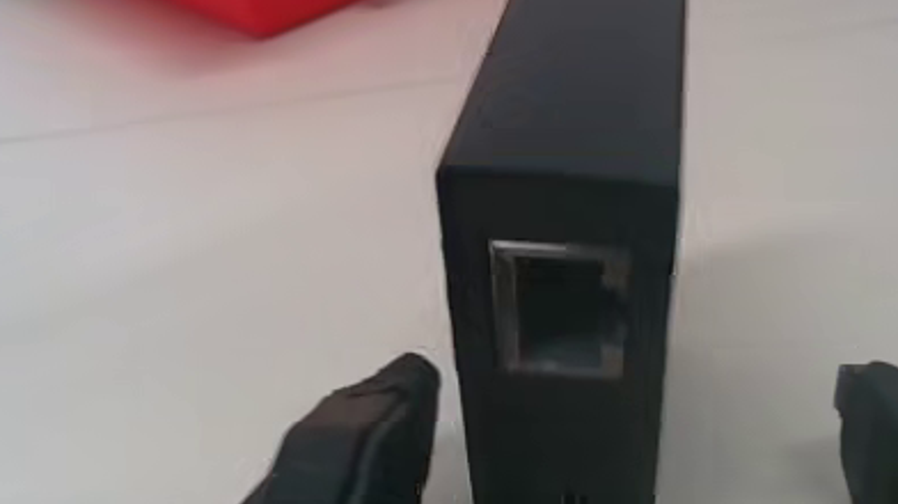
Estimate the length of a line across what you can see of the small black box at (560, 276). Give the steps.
True span ≈ 2.0 cm
Endpoints: (447, 271), (671, 282)
Apparent span = √((671 − 447)² + (282 − 271)²) = 224 px
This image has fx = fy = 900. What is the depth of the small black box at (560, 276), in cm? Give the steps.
Distance = focal length × true span ÷ apparent span = 900 × 2.0 ÷ 224 = 8.0 cm
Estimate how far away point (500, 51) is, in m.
0.091
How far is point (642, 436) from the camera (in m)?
0.090
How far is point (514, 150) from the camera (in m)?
0.076
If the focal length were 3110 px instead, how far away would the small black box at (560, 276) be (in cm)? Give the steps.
Distance = focal length × true span ÷ apparent span = 3110 × 2.0 ÷ 224 = 27.8 cm
